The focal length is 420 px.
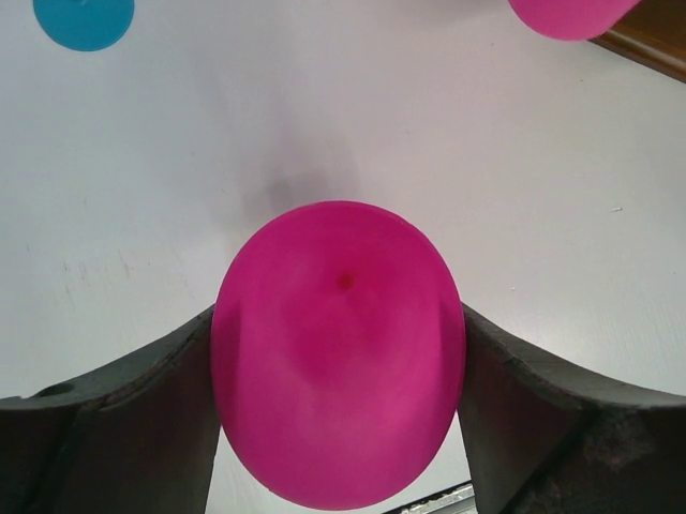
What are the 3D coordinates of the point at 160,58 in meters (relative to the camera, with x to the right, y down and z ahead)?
(-0.149, -0.160, 0.330)

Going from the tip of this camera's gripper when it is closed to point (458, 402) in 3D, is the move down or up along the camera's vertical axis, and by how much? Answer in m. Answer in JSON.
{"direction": "down", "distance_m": 0.024}

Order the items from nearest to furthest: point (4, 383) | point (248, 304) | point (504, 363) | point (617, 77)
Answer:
point (504, 363), point (248, 304), point (4, 383), point (617, 77)

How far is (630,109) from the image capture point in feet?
1.172

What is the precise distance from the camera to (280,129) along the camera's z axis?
33.7 centimetres

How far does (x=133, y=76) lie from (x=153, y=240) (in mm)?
132

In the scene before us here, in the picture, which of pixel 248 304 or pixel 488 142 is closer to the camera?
pixel 248 304

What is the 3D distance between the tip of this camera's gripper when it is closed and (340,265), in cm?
3.9

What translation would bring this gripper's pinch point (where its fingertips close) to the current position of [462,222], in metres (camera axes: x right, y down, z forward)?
(0.099, -0.048, 0.199)

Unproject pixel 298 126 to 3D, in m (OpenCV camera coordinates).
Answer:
(-0.039, -0.106, 0.338)

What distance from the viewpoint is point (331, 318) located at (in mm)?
115

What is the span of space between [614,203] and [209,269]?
0.347 metres

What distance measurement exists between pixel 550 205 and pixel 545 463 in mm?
323

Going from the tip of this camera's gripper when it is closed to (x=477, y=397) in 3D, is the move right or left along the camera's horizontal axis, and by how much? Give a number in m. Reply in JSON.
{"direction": "right", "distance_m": 0.037}

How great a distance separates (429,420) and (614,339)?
1.056 feet

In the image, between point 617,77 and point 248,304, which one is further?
point 617,77

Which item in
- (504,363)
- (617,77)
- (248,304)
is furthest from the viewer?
(617,77)

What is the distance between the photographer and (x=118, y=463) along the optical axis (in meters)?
0.069

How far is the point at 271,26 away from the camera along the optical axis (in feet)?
1.102

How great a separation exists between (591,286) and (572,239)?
4.4 cm

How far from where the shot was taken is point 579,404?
0.062 meters

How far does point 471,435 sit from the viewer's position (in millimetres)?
116

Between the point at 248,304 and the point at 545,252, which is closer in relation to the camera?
the point at 248,304

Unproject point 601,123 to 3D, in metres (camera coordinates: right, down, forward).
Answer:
(0.220, -0.116, 0.356)

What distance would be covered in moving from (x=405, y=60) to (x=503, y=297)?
0.214 meters

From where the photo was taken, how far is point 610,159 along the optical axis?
356mm

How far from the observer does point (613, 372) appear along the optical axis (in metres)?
0.358
